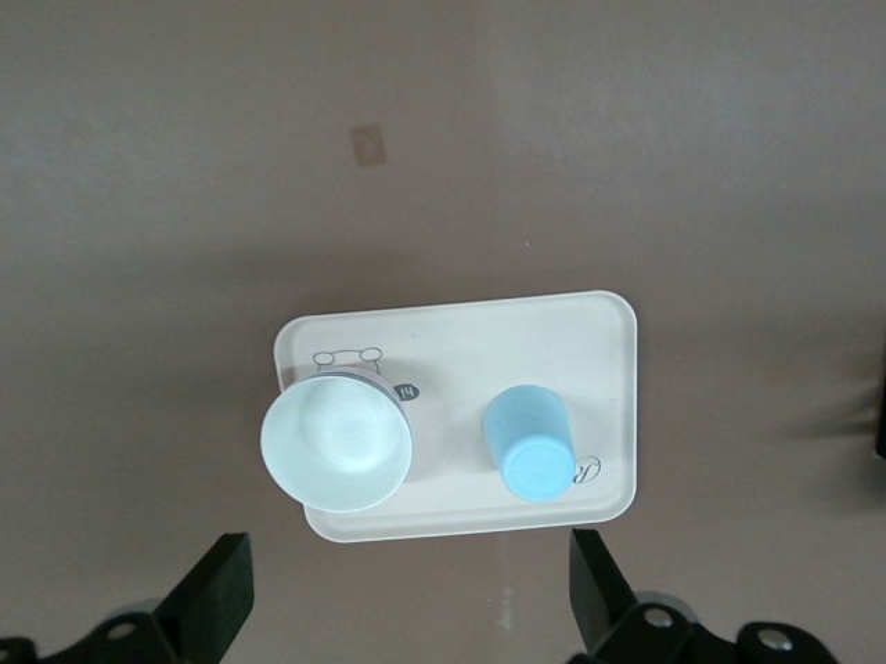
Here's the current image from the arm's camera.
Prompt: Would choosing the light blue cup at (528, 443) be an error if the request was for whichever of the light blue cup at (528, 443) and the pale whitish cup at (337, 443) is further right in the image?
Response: no

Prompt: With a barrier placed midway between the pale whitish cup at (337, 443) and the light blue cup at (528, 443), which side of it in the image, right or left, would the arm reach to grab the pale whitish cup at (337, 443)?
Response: left

